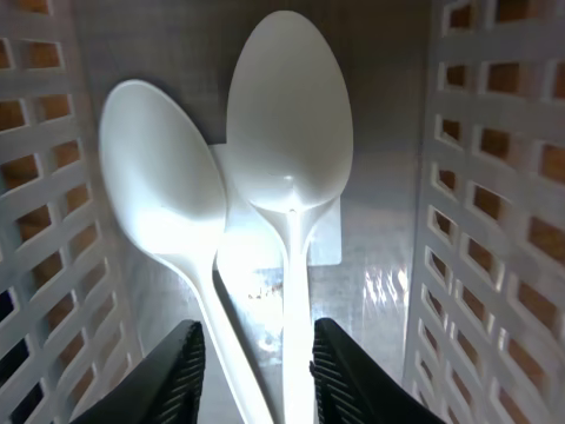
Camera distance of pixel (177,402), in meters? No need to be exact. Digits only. 0.07
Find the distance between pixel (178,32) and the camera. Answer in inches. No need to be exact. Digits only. 4
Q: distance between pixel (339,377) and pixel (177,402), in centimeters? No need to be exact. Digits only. 3
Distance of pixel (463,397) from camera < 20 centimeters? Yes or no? yes
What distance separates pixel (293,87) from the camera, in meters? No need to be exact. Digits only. 0.11
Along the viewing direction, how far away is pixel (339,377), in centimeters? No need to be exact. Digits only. 7
